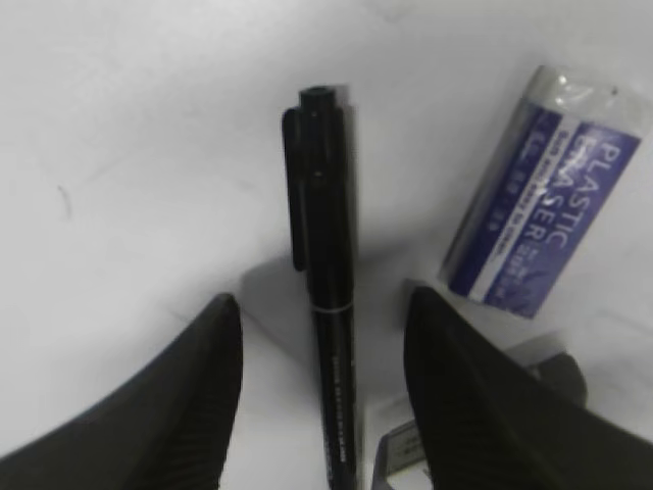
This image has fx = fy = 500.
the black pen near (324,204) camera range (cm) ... 10
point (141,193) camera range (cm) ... 11
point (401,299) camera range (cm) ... 12
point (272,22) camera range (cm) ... 10
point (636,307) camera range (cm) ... 11
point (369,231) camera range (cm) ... 11
